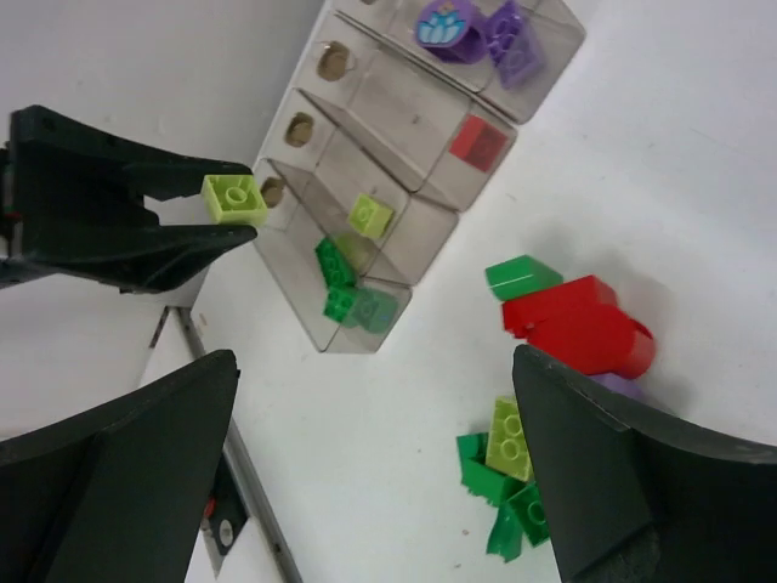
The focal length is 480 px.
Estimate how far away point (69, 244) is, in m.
0.249
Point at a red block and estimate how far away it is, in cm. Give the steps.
Pixel: (595, 339)
Edges: (556, 315), (647, 368)
Span in the image = sqrt((647 - 556)^2 + (368 - 315)^2) = 105 px
Physical span ≈ 5.7 cm
Distance = focal length * physical span / span in the image = 480 * 5.7 / 105 = 26.1 cm
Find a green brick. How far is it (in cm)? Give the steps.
Pixel: (522, 276)
Edges: (490, 286), (549, 267)
Span in the image = sqrt((549 - 490)^2 + (286 - 267)^2) = 62 px
Physical span ≈ 3.9 cm
Distance = focal length * physical span / span in the image = 480 * 3.9 / 62 = 30.2 cm
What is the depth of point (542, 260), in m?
0.337
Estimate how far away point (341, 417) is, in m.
0.469
